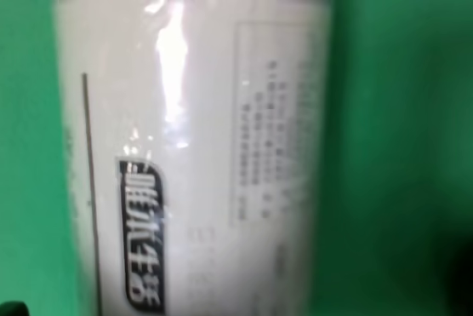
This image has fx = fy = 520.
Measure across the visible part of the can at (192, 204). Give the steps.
True size ≈ 5.9 cm
Edge pixels: (72, 204), (314, 204)
Apparent size = 314 − 72 = 242 px
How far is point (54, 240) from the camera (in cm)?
17.3
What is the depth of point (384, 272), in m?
0.19
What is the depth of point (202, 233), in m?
0.11
